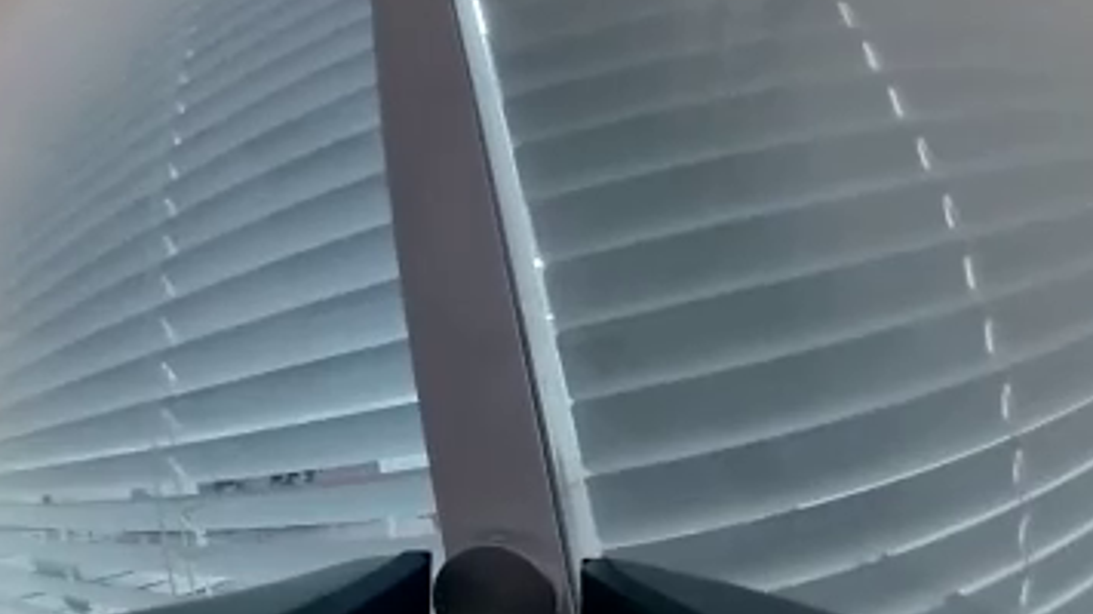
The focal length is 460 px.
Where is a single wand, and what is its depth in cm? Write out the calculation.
Pixel: (455, 240)
Opposite edges: (411, 351), (527, 335)
Apparent span = √((527 − 411)² + (351 − 335)²) = 117 px
Actual span ≈ 3.0 cm
Depth = focal length × actual span ÷ apparent span = 460 × 3.0 ÷ 117 = 11.8 cm
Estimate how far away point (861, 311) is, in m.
0.144
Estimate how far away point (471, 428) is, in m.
0.113
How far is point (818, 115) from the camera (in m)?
0.155
